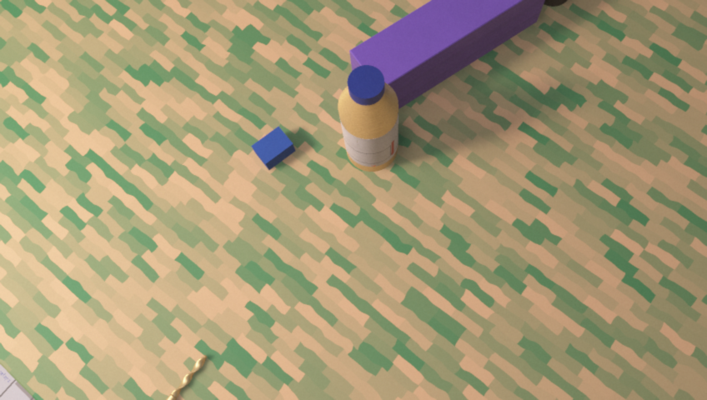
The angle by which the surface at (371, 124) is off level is 65 deg.
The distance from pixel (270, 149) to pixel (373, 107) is 6 inches.
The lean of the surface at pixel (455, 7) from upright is 90 deg.
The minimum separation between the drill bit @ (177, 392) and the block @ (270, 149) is 7 inches.
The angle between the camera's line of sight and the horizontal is 73 deg.
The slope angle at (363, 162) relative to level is 90 deg.
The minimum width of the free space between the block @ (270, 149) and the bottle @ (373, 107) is 2 inches.
